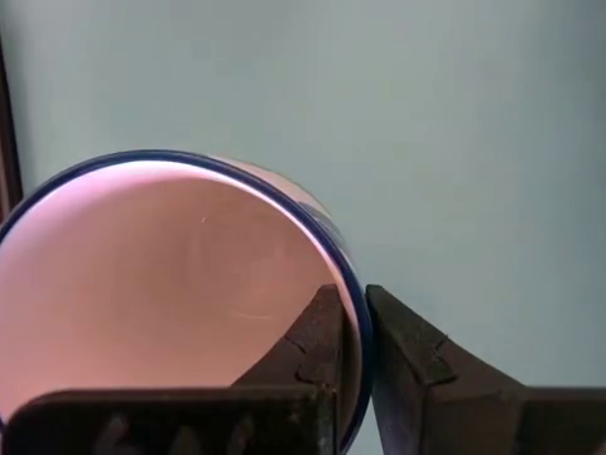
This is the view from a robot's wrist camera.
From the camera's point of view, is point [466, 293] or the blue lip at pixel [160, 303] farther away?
point [466, 293]
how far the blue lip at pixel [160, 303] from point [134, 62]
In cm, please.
32.1 cm
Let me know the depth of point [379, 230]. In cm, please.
33.5 cm
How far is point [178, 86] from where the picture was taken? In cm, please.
37.4 cm
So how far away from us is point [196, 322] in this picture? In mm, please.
144 mm
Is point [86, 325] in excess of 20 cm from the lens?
no
